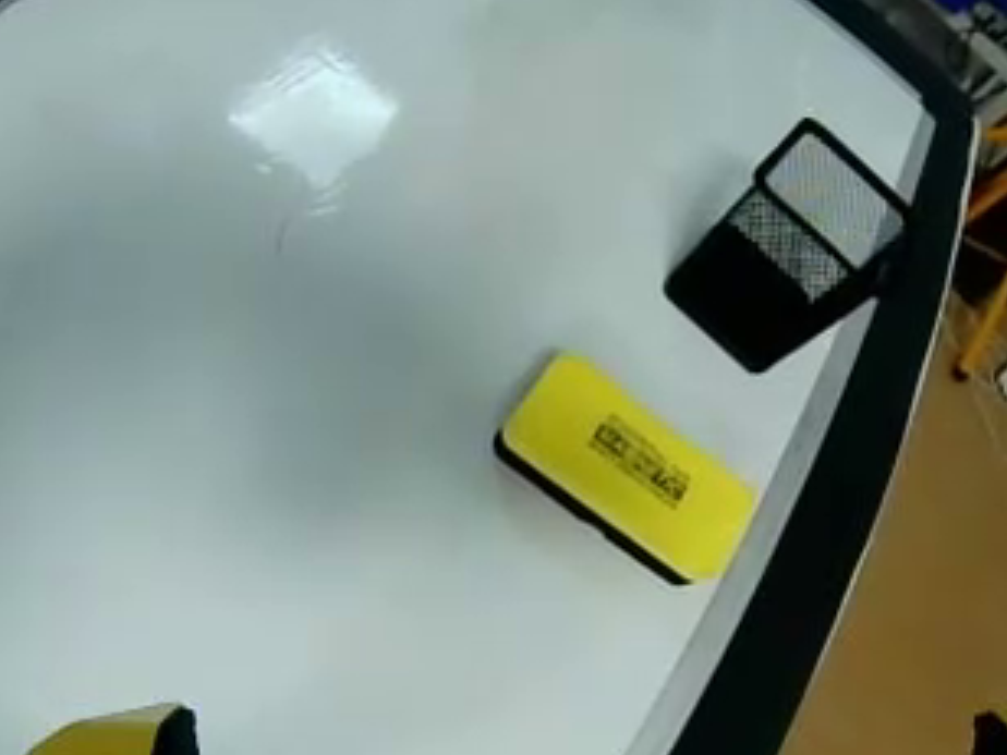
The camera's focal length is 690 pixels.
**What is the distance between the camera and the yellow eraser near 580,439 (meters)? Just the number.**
0.278

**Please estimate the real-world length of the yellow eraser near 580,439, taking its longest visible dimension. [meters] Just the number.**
0.109

